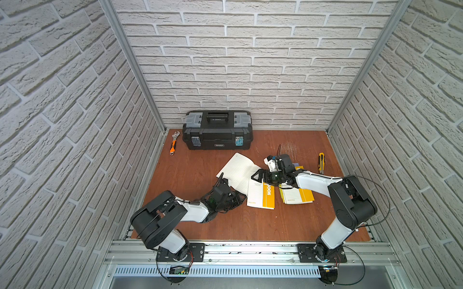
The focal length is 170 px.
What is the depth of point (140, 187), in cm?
99.7
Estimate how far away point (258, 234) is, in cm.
80.8
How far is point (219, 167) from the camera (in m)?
1.031
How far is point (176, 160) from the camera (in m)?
1.064
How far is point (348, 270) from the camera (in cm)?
72.3
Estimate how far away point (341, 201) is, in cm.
47.9
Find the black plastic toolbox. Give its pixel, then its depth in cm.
(202, 129), 98.0 cm
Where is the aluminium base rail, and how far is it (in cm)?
(225, 265), 73.1 cm
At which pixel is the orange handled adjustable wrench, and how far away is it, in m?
(173, 147), 1.108 m
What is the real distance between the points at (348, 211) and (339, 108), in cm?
83.9
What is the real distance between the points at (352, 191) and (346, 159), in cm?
64.3
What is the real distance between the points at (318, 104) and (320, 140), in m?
0.236
